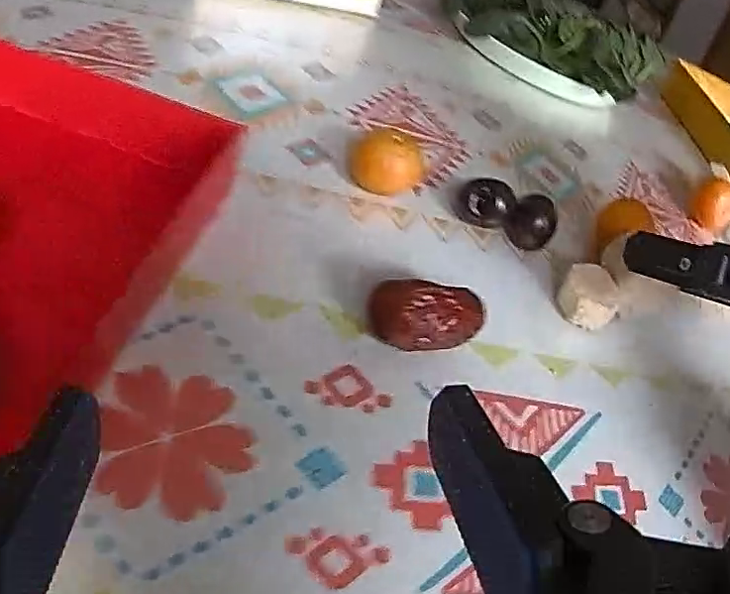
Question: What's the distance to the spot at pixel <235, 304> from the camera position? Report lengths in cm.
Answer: 21.6 centimeters

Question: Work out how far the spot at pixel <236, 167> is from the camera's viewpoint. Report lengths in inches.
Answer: 9.5 inches

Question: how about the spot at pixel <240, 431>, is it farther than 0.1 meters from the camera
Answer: yes

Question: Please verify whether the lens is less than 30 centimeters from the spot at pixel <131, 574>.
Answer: yes

